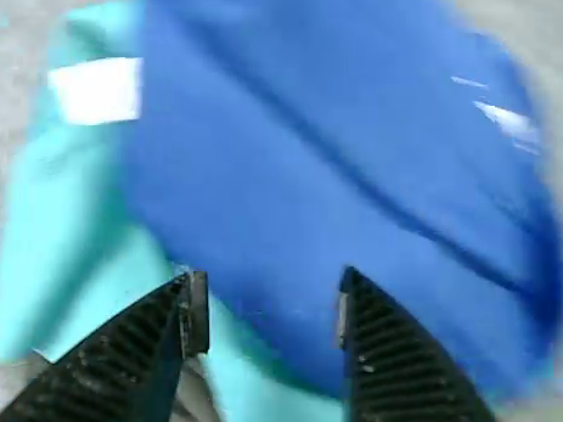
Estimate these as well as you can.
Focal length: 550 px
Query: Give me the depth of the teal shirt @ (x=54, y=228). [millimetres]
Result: about 212 millimetres
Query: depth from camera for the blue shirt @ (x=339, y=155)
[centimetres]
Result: about 23.4 centimetres
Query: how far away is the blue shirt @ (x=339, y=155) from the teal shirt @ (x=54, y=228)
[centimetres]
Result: about 12.0 centimetres
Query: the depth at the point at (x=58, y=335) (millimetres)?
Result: about 214 millimetres
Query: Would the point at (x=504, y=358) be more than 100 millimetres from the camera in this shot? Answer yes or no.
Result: yes
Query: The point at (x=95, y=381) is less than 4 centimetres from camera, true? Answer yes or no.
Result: no
